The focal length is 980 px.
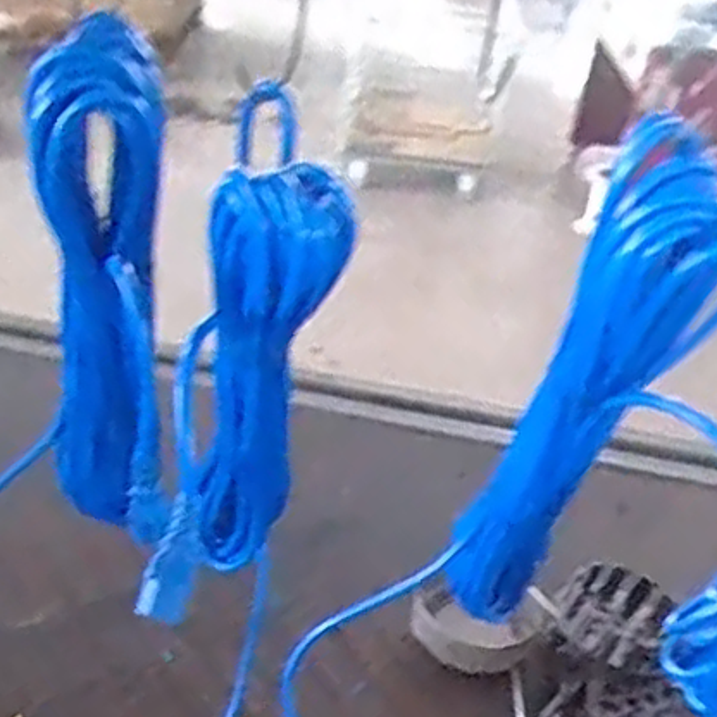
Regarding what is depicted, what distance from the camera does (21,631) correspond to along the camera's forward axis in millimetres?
965

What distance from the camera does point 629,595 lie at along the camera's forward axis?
3.498ft

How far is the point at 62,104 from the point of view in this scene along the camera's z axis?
0.500 metres

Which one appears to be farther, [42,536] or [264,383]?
[42,536]

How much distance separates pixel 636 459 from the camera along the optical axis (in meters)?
1.219

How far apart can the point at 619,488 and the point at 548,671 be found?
0.982ft

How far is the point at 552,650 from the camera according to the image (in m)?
1.017

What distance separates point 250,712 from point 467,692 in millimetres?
237

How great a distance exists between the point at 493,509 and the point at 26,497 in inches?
21.32

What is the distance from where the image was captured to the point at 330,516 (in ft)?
4.185

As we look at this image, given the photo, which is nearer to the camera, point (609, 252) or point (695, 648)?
point (609, 252)

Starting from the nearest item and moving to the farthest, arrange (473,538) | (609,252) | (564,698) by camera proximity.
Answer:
(609,252), (473,538), (564,698)

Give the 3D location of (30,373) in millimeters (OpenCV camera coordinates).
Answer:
(-465, 21, 1365)

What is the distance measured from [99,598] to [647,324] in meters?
0.672

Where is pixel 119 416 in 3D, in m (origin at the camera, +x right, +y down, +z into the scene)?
(-0.163, 0.039, 0.657)

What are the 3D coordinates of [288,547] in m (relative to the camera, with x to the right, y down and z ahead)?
(-0.089, 0.241, 1.227)

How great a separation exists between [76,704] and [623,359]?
64.7 cm

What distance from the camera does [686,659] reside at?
678 millimetres

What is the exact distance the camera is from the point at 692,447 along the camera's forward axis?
122.4cm

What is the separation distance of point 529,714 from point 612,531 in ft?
1.061

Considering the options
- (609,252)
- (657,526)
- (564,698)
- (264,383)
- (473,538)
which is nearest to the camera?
(609,252)

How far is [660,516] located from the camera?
1250 millimetres
